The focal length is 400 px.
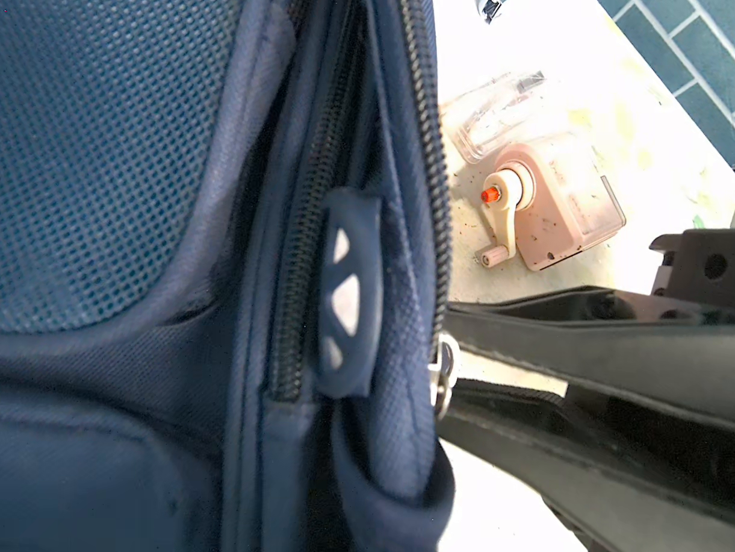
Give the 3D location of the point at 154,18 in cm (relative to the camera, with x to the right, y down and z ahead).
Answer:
(-4.2, -4.8, 8.4)

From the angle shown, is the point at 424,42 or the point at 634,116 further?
the point at 634,116

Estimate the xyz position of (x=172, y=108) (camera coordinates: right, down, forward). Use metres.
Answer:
(-0.037, -0.030, 0.080)

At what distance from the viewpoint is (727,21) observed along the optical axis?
1.513ft

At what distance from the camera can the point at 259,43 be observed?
0.081 metres

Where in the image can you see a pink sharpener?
(558, 202)

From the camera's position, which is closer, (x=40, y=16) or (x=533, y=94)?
(x=40, y=16)

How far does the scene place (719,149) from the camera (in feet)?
1.733

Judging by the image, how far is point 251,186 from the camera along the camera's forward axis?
8.3 centimetres

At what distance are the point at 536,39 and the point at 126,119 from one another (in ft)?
1.452

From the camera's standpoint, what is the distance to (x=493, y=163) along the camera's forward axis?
330mm

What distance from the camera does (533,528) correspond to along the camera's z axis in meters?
0.258

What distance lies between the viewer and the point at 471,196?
1.038 feet

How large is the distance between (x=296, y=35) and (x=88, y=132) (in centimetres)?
4.4

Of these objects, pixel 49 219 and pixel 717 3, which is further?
pixel 717 3

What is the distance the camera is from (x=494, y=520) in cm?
25.1

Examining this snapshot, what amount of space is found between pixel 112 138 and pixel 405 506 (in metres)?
0.083

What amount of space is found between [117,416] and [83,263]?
29mm
